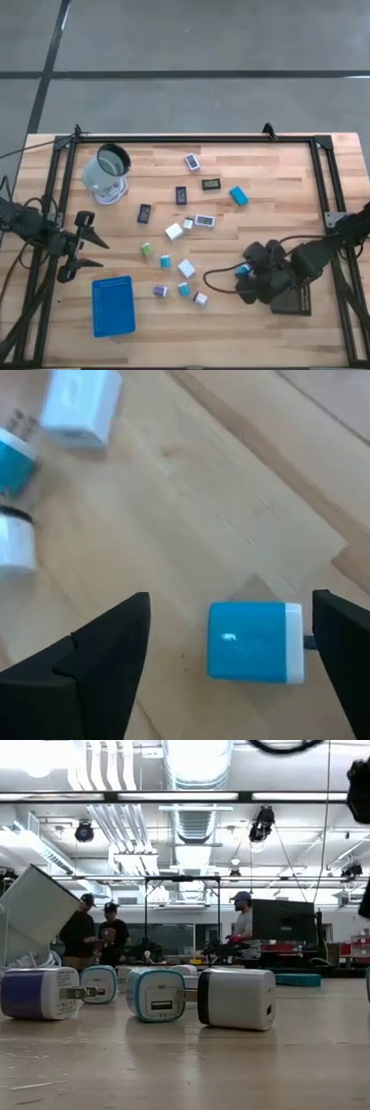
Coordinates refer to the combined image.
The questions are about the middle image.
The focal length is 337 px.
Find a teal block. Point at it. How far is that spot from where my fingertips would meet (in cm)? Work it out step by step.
Where the fingertips would meet: pixel (239, 610), depth ≈ 10.9 cm
Teal block: pixel (255, 641), depth ≈ 14.0 cm
Forward = object depth - fingertip depth = 14.0 - 10.9 = 3.1 cm
Right of the fingertips ≈ 1.0 cm
Down from the fingertips ≈ 1.8 cm
Total distance = √(forward² + right² + down²) = √(3.1² + 1.0² + 1.8²) = 3.7 cm
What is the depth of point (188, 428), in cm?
20.0
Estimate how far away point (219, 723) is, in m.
0.162
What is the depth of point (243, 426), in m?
0.192
